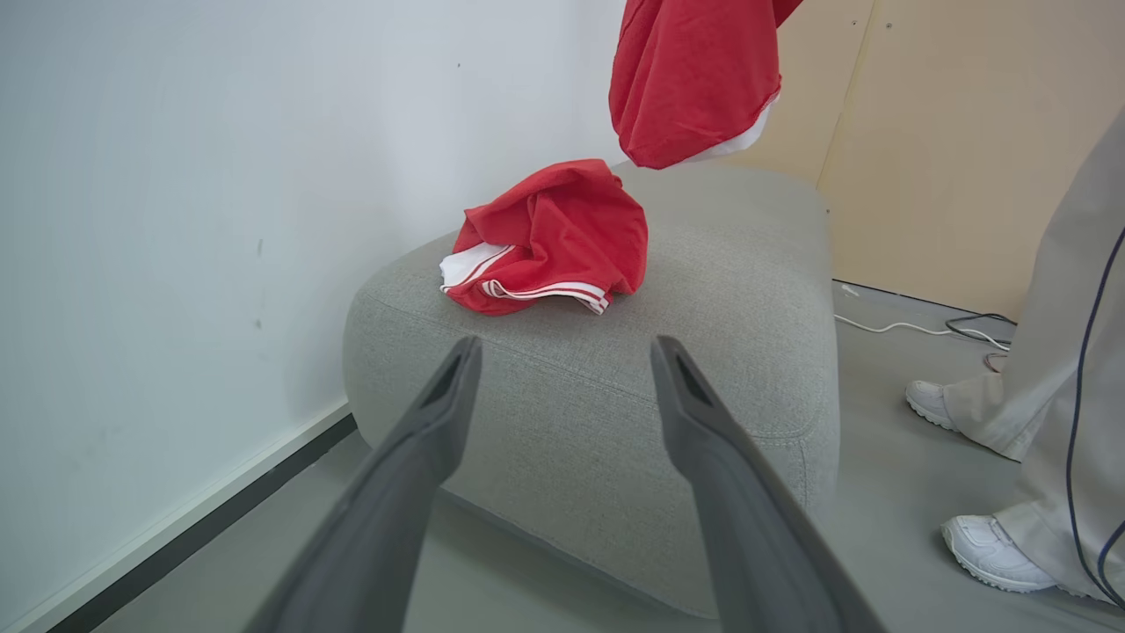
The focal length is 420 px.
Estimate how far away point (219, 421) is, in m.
0.51
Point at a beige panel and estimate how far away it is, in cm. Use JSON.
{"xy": [948, 131], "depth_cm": 115.2}
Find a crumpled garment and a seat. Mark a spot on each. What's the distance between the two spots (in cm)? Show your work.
Crumpled garment: pixel (553, 238), depth ≈ 41.9 cm
Seat: pixel (598, 396), depth ≈ 38.3 cm
Difference in the image plane ≈ 15.7 cm
Depth difference = 41.9 − 38.3 = 3.6 cm
Distance = √(difference in the image plane² + depth difference²) = √(15.7² + 3.6²) = 16.1 cm
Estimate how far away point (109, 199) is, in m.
0.36
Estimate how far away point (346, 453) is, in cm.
66.5
